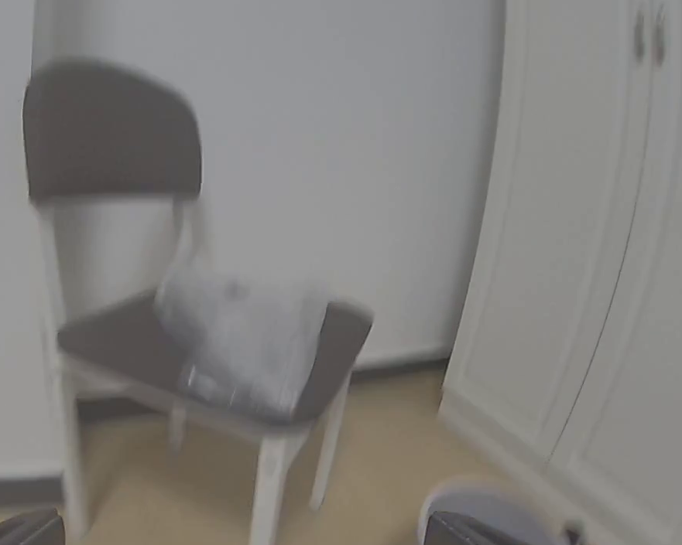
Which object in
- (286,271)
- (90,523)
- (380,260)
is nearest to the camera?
(90,523)

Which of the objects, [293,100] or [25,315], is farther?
[293,100]

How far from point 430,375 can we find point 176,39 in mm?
1346

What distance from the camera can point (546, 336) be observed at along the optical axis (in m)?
0.949

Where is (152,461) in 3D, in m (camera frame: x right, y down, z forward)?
(-0.423, 0.441, 0.787)

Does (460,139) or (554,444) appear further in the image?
(460,139)

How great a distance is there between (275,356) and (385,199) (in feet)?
2.767

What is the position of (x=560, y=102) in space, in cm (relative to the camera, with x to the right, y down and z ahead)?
(52.9, -40.2, 89.5)

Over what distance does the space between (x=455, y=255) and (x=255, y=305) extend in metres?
1.005

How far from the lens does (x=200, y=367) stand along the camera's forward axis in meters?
0.364

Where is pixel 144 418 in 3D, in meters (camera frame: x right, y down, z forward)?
(-0.517, 0.392, 0.933)

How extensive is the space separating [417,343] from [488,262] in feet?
1.400

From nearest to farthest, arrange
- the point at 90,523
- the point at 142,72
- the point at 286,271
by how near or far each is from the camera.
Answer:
the point at 90,523 → the point at 142,72 → the point at 286,271

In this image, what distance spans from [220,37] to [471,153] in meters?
0.840

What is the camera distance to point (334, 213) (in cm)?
108.9

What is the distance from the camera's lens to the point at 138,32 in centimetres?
71.9

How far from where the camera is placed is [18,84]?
0.428 meters

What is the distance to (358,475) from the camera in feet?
2.945

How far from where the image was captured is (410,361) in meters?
1.408

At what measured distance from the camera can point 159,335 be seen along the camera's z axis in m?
0.472

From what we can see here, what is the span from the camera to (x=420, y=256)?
129.5 centimetres

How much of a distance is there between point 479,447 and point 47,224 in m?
1.174
